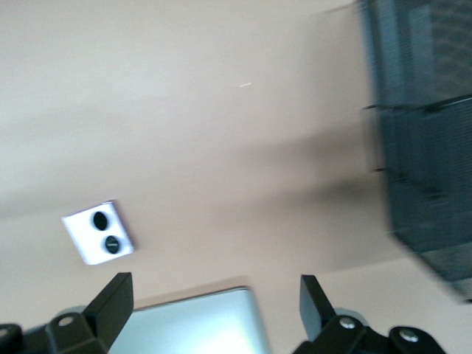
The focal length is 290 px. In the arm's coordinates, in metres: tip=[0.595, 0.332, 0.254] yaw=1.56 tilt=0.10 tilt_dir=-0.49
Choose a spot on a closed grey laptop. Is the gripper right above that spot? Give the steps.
Closed grey laptop: at (199, 324)
Spot straight below the gripper: (236, 183)
Error right in the picture ≈ -0.062 m
Error up in the picture ≈ -0.236 m
Picture right, in the arm's axes = (cos(yaw), sin(yaw)) = (cos(1.56), sin(1.56)) = (0.011, 1.000)
Picture up, in the arm's axes = (-sin(yaw), cos(yaw)) = (-1.000, 0.011)
Move = error right × picture right + error up × picture up = -0.062 × (0.011, 1.000) + (-0.236) × (-1.000, 0.011) = (0.235, -0.065) m
Goal = tip + move = (0.595, 0.332) + (0.235, -0.065) = (0.830, 0.267) m
Distance to move = √(0.235² + (-0.065)²) = 0.244 m
Lined up (within 0.02 m)? 0.244 ≥ 0.02, so no
